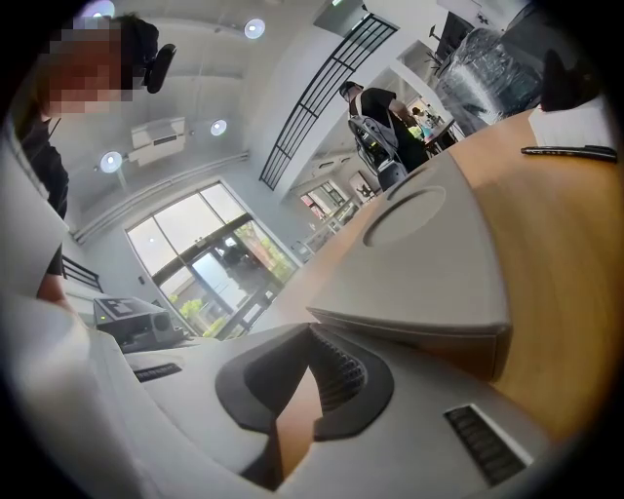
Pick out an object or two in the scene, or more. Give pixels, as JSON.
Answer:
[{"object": "drawer", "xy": [419, 329]}]

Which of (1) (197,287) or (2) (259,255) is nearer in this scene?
(1) (197,287)

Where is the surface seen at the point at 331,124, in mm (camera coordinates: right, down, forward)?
(557, -3419, 3375)

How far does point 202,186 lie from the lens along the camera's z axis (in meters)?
4.50

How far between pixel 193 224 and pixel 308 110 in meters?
5.04

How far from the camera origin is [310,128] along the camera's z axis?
371.4 centimetres

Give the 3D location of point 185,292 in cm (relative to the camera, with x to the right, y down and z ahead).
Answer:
(-349.8, 128.4, 322.5)

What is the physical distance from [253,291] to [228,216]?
9.137ft

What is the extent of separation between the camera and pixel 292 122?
3.84 m

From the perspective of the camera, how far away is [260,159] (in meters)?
5.28

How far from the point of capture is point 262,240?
5218mm

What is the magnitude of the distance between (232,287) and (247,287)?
17.77 inches

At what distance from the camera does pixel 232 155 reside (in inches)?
196.14

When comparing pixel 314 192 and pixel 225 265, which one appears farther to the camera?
pixel 314 192

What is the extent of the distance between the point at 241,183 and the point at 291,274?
13.334 ft

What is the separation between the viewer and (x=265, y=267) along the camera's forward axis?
489.5 centimetres

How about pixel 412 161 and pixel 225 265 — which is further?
pixel 225 265

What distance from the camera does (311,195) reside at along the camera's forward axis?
7.47 m
